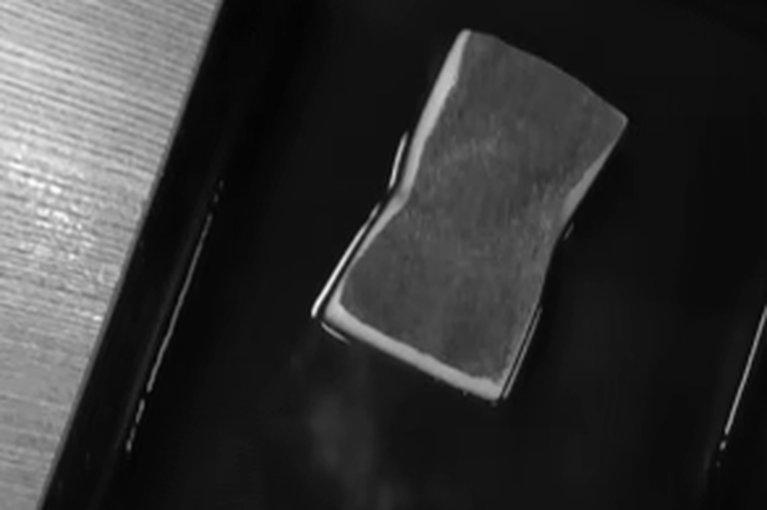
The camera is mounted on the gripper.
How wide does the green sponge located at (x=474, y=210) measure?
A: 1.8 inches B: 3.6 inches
A
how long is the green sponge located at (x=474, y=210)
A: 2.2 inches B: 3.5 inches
B
